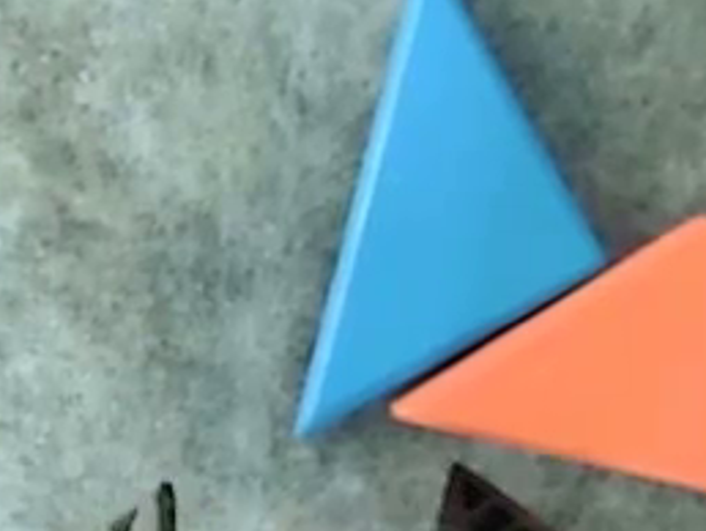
From the viewpoint of this photo, the spot at pixel (223, 149) is 0.12 meters away.
The distance from the camera to the blue triangle seen at (447, 203) comes out to 0.12 meters.
The vector from the spot at pixel (365, 223) to the spot at pixel (116, 88) has a length of 0.03 meters.
From the spot at pixel (461, 425) to the blue triangle seen at (447, 203) it is 0.02 meters.
The camera is separated from the spot at pixel (461, 425) by 0.12 meters.
The camera sees the spot at pixel (387, 483) at a depth of 0.13 meters.
The real-world distance between the spot at pixel (387, 483) and the spot at pixel (545, 173) is approximately 0.04 meters.
The camera sees the spot at pixel (365, 223) at a depth of 0.12 meters.
